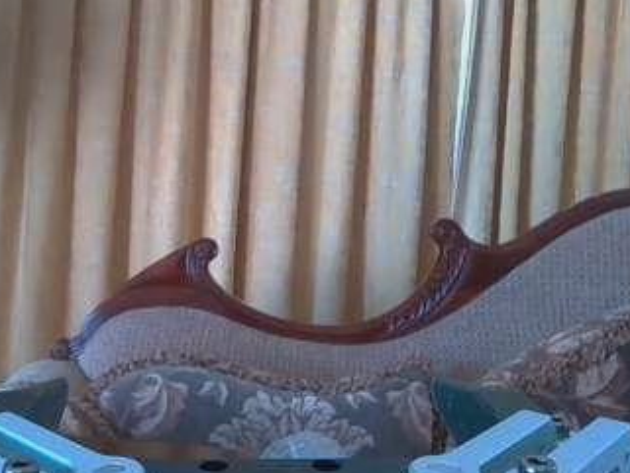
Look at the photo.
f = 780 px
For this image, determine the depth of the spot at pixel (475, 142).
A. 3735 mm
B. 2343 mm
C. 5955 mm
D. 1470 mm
B
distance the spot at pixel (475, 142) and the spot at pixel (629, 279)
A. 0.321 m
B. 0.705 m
B
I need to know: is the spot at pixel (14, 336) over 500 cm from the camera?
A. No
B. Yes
A
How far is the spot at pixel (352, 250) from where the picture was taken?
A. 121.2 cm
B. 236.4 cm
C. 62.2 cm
B
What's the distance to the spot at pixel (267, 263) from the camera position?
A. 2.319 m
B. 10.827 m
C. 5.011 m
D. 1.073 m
A
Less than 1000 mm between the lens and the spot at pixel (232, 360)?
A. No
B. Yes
A
